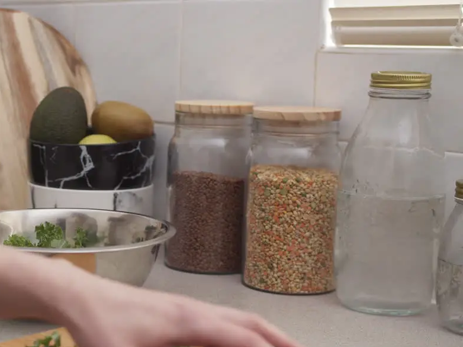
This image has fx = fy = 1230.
- how far away is the black marble patterned bowl near (x=92, y=165) from the camera in this shot
(in centimetres) Use a full sentence.
- The distance from the camera to the black marble patterned bowl near (x=92, y=165) is 133 cm.
- distance camera the surface at (x=27, y=49)
(in centimetres) Use a full sentence.
- The z-distance from the camera to the surface at (x=27, y=49) is 149 cm.
- How far apart, point to point, are the black marble patterned bowl near (x=92, y=165) and the surface at (x=450, y=285)? (in centimetres) Use a full sentence.
- The segment joining the black marble patterned bowl near (x=92, y=165) and the surface at (x=450, y=285) has a length of 40 cm.
- Depth of the jar of buckwheat near (x=208, y=186) from the viewer? (in centimetres) Use a full sentence.
- In camera coordinates, the jar of buckwheat near (x=208, y=186) has a depth of 130 cm.
- What's the camera's distance to the glass jar with wooden lid near (x=292, y=200)? (in centimetres) Use a full sentence.
- The distance between the camera and the glass jar with wooden lid near (x=292, y=200) comes out to 122 cm.
